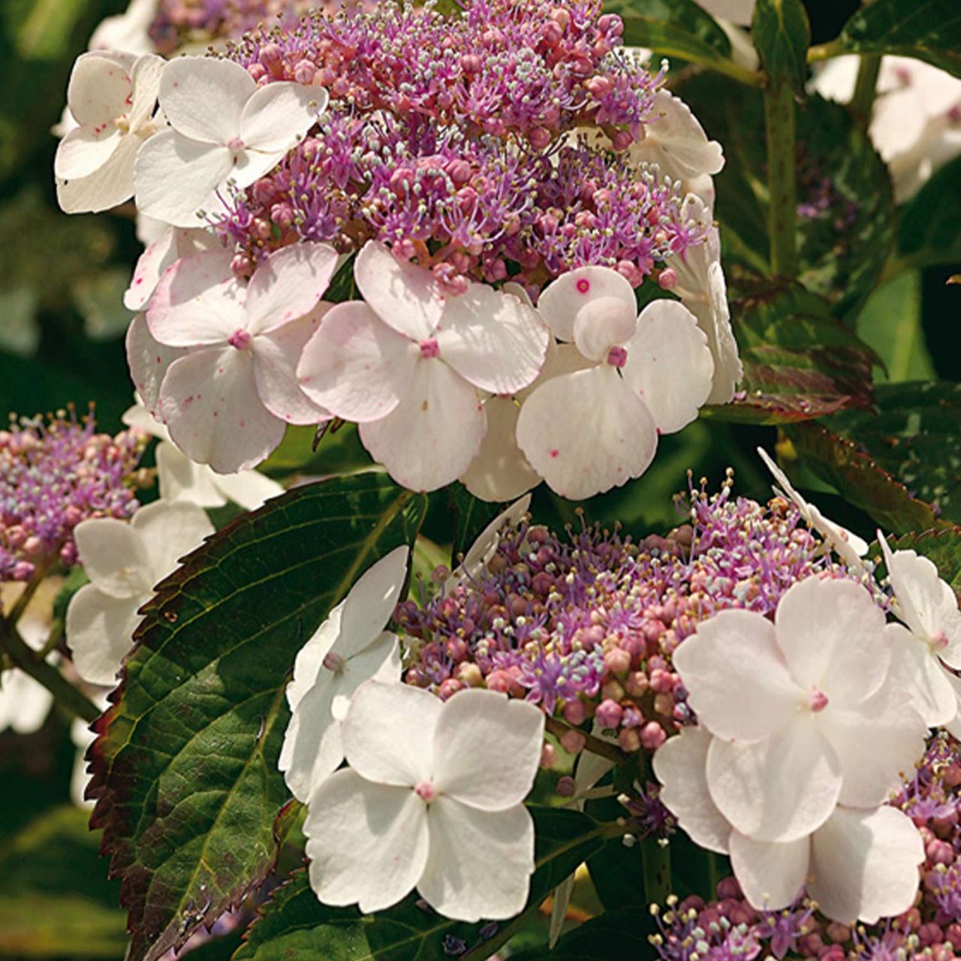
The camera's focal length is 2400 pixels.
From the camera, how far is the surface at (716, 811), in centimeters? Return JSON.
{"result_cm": 36.1}

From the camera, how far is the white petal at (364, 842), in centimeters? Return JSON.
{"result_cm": 36.5}

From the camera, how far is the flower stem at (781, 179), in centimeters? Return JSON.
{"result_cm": 50.7}

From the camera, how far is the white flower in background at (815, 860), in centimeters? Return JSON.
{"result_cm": 36.4}

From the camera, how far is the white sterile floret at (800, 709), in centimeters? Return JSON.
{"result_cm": 36.3}

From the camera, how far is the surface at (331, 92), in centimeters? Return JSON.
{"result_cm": 40.5}

